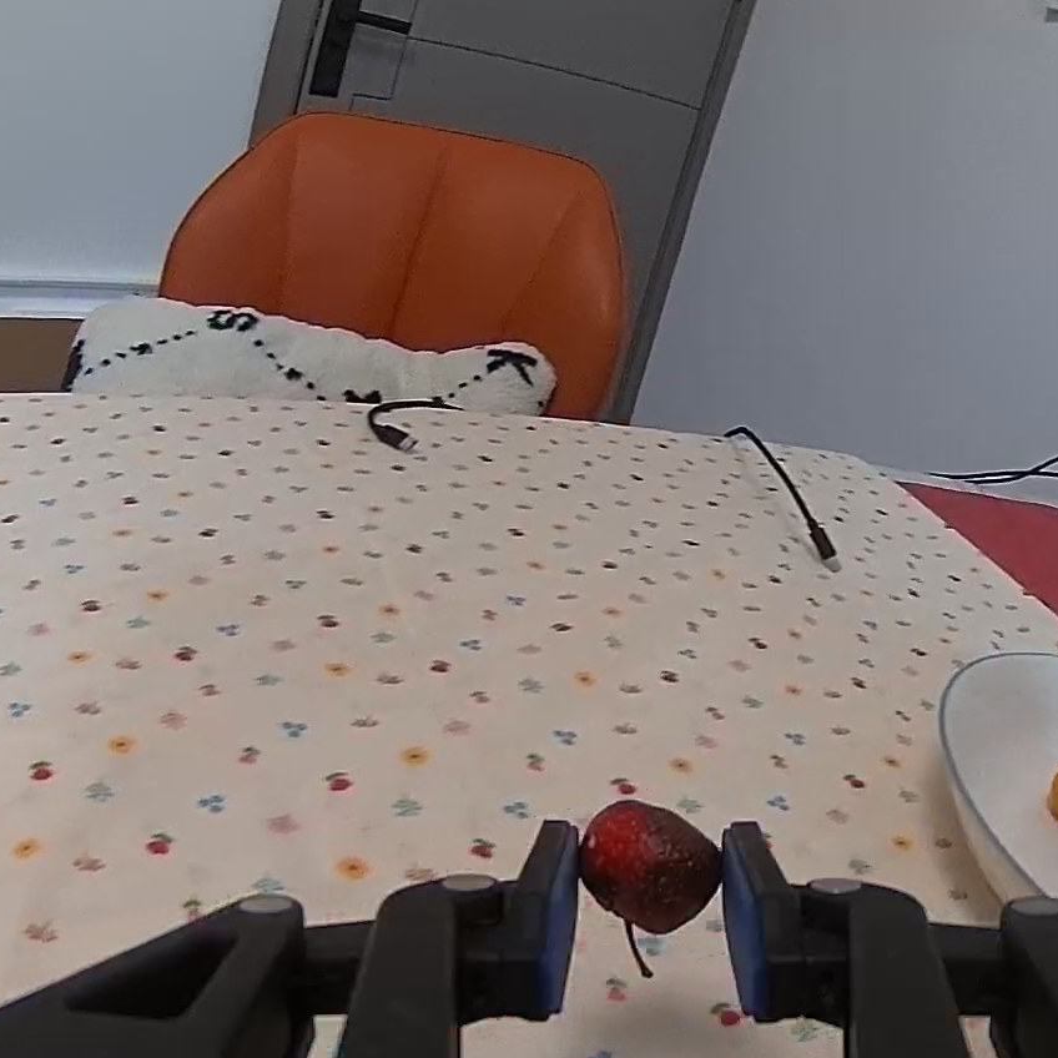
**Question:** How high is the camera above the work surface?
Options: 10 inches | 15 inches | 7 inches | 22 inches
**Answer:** 7 inches

